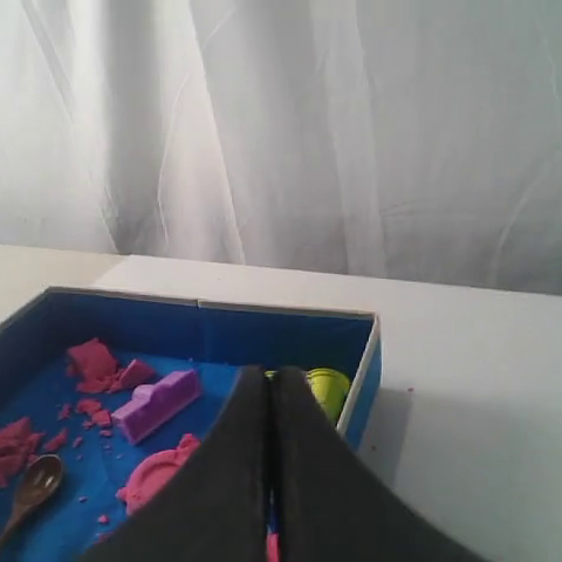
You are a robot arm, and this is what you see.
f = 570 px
the purple block near (157, 405) grasp width:
4 cm
the purple block near (157, 405) span:
10 cm
the spoon near (34, 489)–the yellow-green cup near (329, 388) distance:
29 cm
line length the blue box near (288, 322) to the purple block near (157, 405):
16 cm
